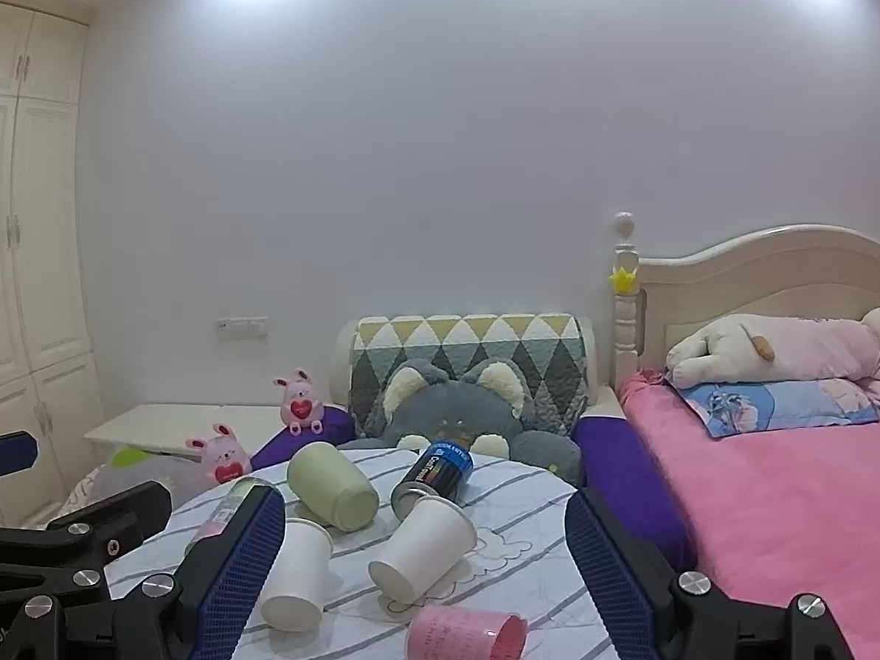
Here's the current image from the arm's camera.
[request] Moving your eyes downward from the top of the picture, which do you hit first: the pink cup seen at column 469, row 651 or the pale green tumbler?
[reply] the pale green tumbler
[request] At a constant speed, which of the white paper cup seen at column 437, row 535 or the pink cup seen at column 469, row 651 would the camera reach sooner if heading straight for it?
[reply] the pink cup
[request] In a y-up frame laid over the photo, is the y component of the offset vector from the white paper cup seen at column 437, row 535 toward the pink cup seen at column 469, row 651 positive or negative?
[reply] negative
[request] If a flash went off at the camera, which object would its light reach last, the pale green tumbler or the pink cup seen at column 469, row 651?
[reply] the pale green tumbler
